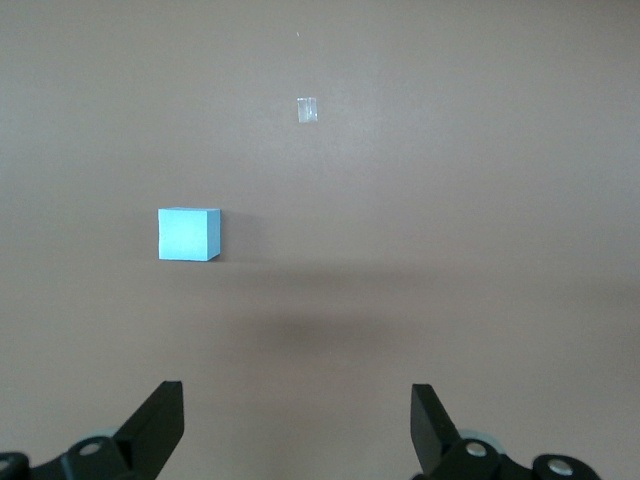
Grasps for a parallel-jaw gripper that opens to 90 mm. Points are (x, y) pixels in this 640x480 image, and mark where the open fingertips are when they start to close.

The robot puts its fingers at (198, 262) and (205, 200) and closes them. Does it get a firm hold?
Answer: Yes

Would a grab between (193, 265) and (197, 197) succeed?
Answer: Yes

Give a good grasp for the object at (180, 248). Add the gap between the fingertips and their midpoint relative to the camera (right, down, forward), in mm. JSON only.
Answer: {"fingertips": [[173, 201], [213, 260]], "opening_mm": 90, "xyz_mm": [-167, -16, 500]}

